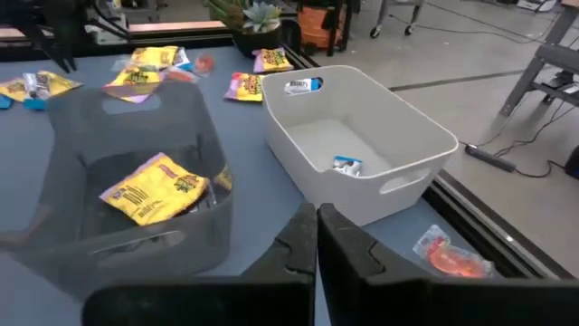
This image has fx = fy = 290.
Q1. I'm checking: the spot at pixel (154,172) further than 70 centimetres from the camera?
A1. no

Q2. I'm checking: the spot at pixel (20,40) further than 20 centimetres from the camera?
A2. yes

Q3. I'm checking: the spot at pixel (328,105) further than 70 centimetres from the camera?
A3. no

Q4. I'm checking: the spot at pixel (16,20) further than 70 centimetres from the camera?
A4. no

